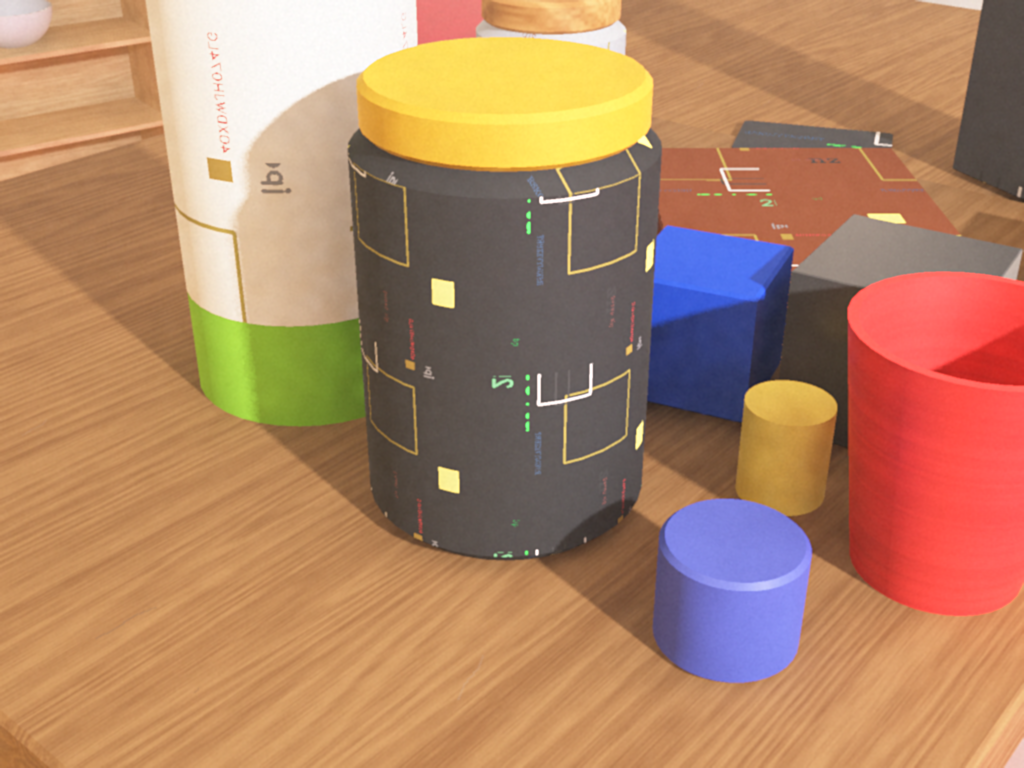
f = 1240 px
How far is the cup located at (938, 440) from me, looking through this camera? I need it in cm.

32.0

the camera and the jar located at (505, 289) more than 65 cm apart? Yes or no?

no

Quick one: depth of the block located at (715, 319)? I need it in cm.

42.5

